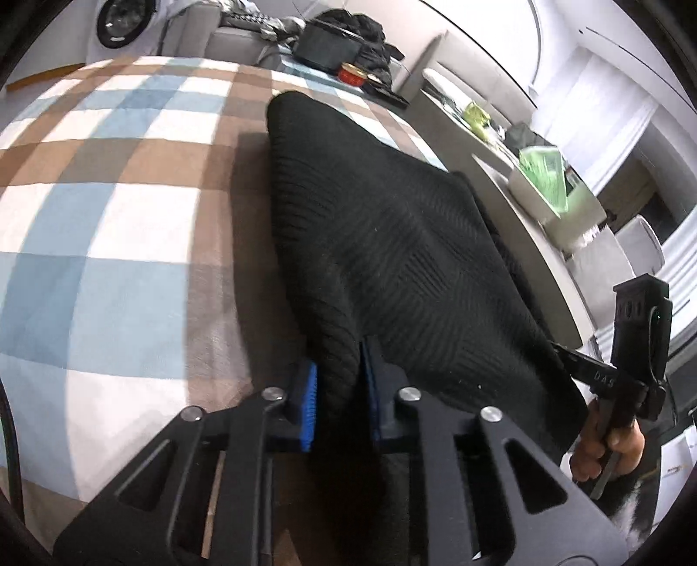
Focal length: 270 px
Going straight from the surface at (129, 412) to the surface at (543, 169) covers 68.0cm.
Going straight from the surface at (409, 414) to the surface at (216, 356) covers 9.9cm.
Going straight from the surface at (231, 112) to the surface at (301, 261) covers 25.3cm.
